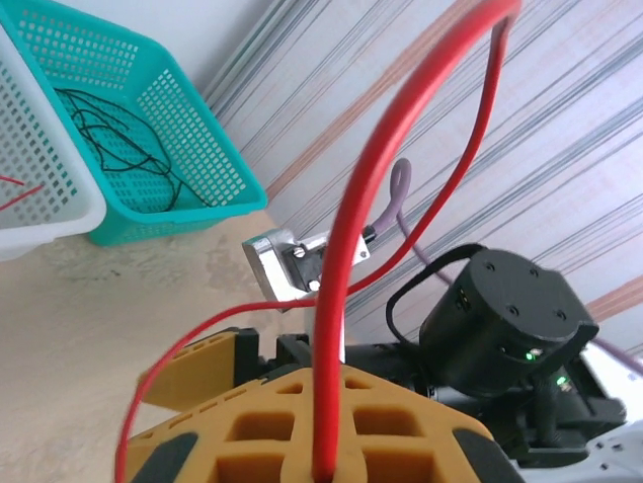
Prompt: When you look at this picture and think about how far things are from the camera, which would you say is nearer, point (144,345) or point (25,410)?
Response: Point (25,410), by the look of it.

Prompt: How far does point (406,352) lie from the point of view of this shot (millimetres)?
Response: I'd say 235 mm.

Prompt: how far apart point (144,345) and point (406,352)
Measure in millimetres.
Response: Best guess: 325 mm.

